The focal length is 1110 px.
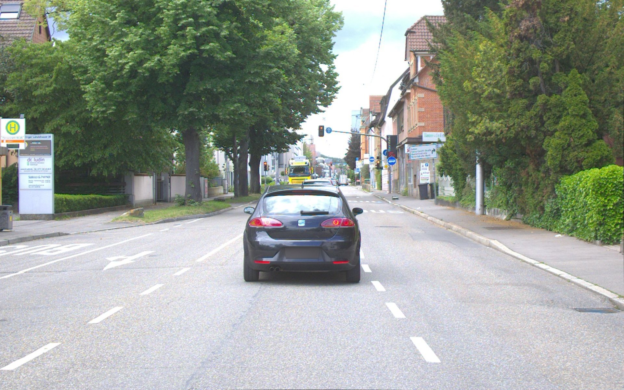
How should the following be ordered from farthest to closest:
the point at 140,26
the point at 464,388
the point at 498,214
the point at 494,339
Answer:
the point at 140,26 > the point at 498,214 > the point at 494,339 > the point at 464,388

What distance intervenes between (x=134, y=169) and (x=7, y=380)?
159 ft

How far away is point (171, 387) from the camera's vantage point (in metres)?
8.15

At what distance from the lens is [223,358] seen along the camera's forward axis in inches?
371

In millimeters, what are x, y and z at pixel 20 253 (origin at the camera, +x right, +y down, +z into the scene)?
(-6730, 1452, 25924)

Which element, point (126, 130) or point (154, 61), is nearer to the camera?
point (154, 61)

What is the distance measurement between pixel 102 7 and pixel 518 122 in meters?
25.1

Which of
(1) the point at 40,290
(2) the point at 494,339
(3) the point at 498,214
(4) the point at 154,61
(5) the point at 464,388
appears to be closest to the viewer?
(5) the point at 464,388

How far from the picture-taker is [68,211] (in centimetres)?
4285

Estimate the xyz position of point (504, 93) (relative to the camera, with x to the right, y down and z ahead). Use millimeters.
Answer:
(4933, -2472, 28249)

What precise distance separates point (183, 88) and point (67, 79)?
569 centimetres

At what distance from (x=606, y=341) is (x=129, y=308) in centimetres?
574

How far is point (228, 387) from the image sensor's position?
26.6 feet

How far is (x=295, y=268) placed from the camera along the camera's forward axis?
50.5 feet

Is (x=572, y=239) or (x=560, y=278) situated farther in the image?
(x=572, y=239)

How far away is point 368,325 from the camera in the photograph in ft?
38.6

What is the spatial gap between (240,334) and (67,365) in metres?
2.22

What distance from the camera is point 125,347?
10139 millimetres

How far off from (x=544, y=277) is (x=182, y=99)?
35251 millimetres

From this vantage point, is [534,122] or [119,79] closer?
[534,122]

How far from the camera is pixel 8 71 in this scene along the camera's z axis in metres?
55.4

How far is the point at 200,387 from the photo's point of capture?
8.01 meters

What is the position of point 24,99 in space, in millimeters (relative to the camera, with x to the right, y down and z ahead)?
(-14085, -4483, 54957)
